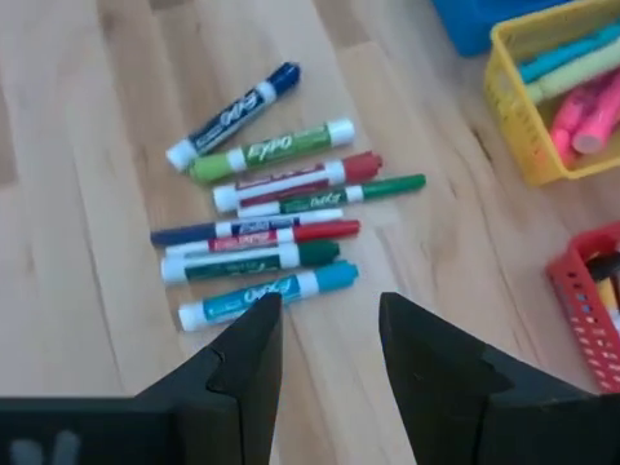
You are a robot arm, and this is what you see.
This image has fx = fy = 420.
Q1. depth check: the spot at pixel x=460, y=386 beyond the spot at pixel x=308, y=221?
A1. nope

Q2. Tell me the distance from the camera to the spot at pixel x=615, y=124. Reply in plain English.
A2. The estimated depth of the spot at pixel x=615, y=124 from the camera is 32.1 centimetres.

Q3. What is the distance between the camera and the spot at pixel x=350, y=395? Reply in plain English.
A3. The distance from the camera to the spot at pixel x=350, y=395 is 27.7 centimetres.

